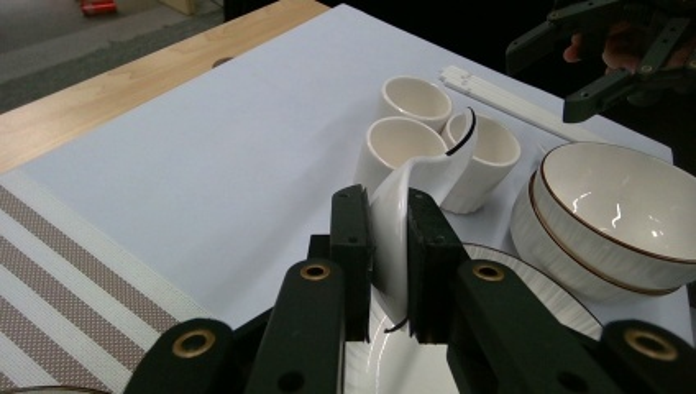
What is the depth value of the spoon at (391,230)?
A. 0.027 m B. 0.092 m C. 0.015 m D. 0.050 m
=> B.
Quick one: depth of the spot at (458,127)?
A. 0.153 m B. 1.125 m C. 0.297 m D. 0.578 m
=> C.
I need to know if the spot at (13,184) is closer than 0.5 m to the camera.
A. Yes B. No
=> A.
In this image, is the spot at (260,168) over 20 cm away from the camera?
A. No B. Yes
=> B.
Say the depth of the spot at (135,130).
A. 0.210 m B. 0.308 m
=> B.
